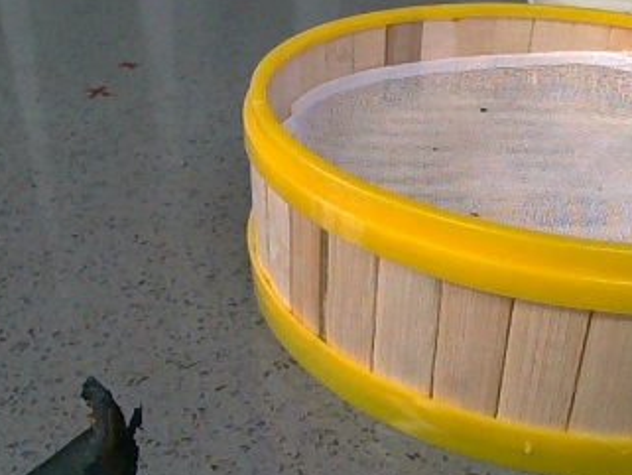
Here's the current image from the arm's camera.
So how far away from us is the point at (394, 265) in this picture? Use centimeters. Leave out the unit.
18.8

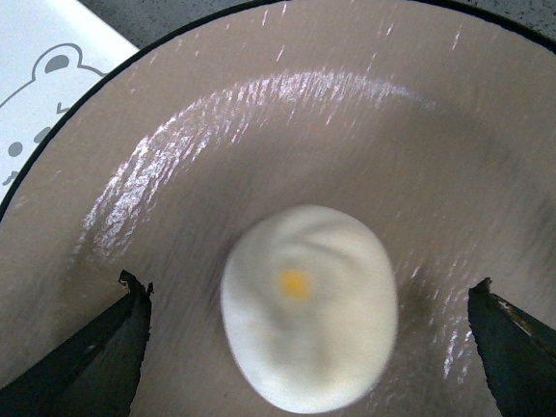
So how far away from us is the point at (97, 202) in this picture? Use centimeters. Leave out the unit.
15.0

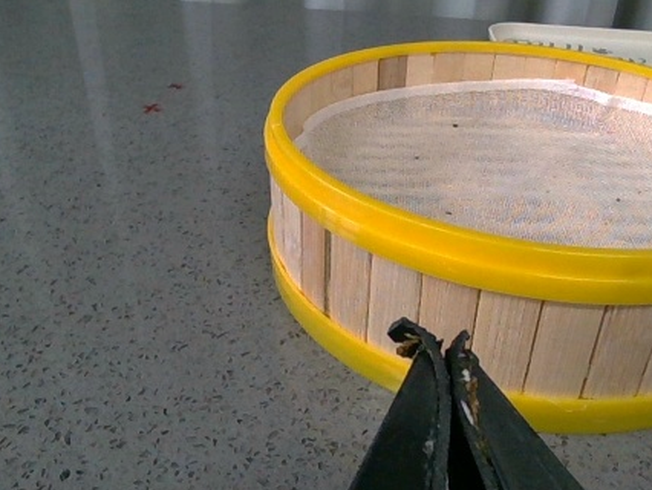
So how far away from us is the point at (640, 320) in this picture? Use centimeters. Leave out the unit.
16.6

